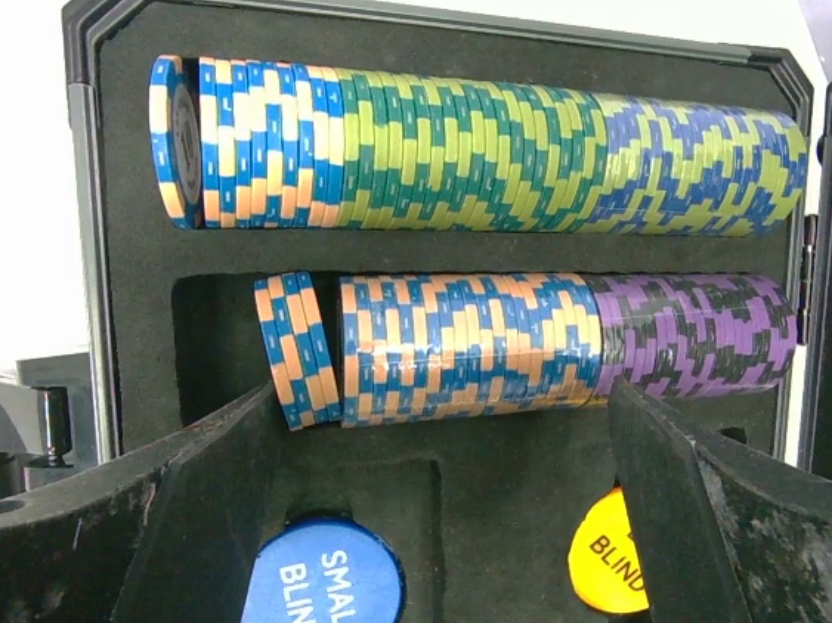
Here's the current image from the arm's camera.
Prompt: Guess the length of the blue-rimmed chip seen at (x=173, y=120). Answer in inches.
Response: 1.5 inches

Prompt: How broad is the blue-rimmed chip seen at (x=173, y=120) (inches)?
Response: 0.4 inches

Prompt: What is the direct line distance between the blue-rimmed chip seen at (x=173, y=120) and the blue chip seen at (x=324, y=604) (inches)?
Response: 5.5 inches

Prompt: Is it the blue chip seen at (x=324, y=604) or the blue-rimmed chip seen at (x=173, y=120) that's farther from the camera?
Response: the blue chip

